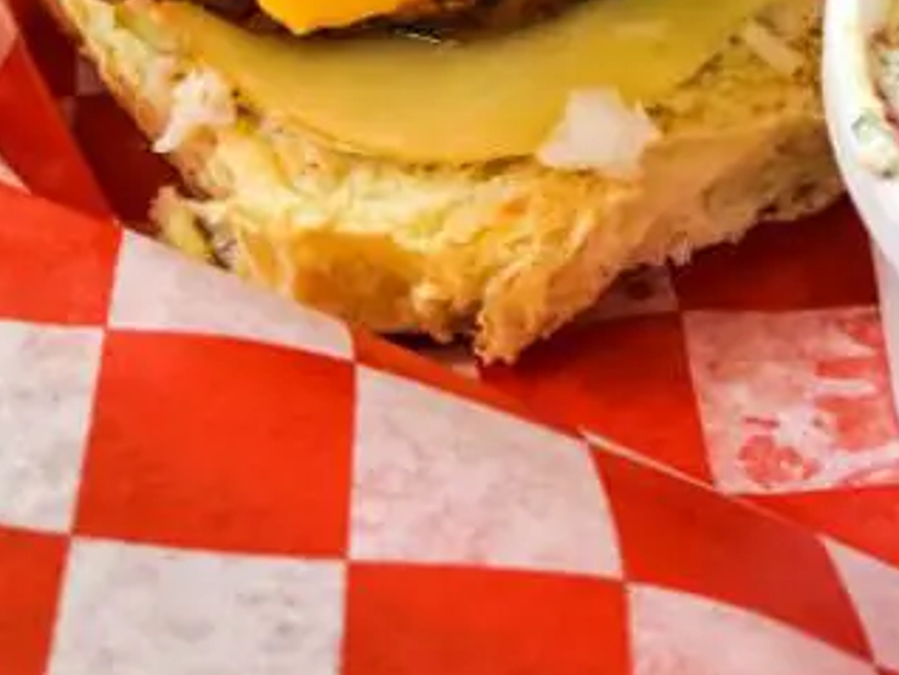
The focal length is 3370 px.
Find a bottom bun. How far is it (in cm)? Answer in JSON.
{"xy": [473, 210], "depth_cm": 42.4}
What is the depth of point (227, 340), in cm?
40.8
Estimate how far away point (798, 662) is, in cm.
37.8
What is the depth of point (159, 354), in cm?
40.7
